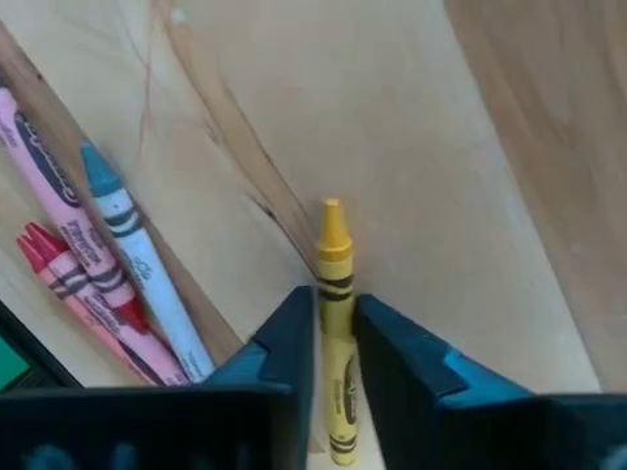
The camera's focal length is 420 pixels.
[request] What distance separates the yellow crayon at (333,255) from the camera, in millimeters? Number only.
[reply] 91
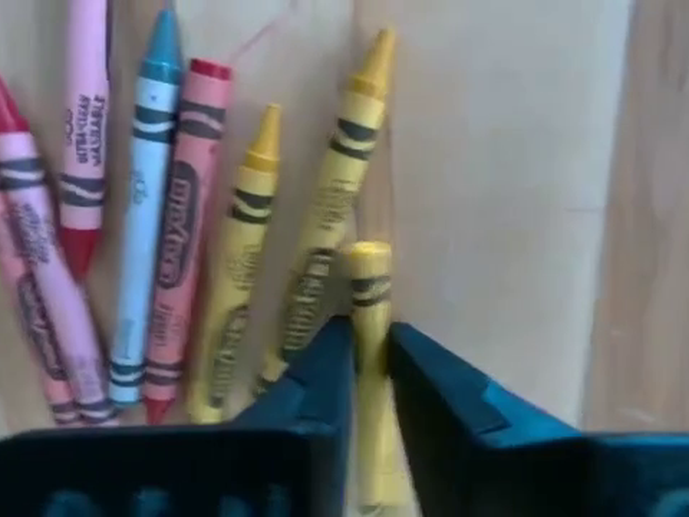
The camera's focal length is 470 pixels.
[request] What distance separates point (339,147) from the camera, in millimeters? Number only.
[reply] 82
